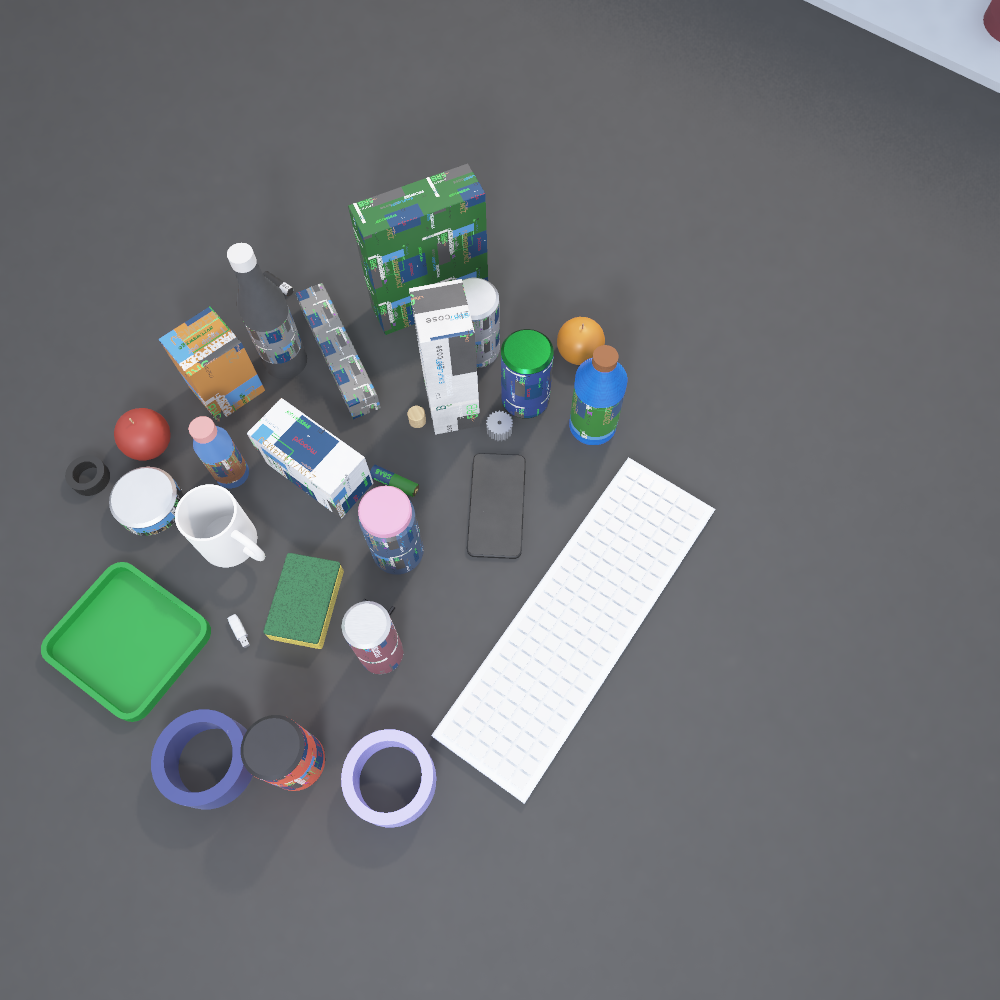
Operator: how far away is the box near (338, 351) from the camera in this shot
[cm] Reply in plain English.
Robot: Approximately 119.7 centimeters.
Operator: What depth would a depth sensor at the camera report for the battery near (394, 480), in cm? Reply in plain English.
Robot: About 114.2 centimeters.
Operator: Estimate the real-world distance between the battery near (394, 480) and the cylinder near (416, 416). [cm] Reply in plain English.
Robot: Best guess: 9.5 centimeters.
